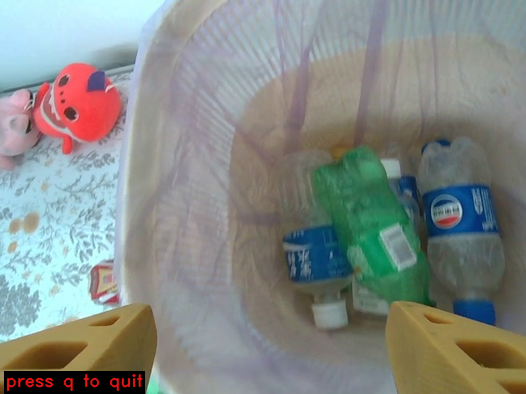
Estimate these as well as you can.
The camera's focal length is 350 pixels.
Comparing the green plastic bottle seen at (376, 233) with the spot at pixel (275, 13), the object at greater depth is the green plastic bottle seen at (376, 233).
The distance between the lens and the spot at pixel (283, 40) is 0.252 m.
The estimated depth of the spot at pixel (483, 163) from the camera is 0.303 m.
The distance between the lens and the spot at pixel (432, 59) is 0.272 m.
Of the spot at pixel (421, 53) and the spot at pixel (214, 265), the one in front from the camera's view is the spot at pixel (214, 265).
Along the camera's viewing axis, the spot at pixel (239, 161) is 0.286 m out.
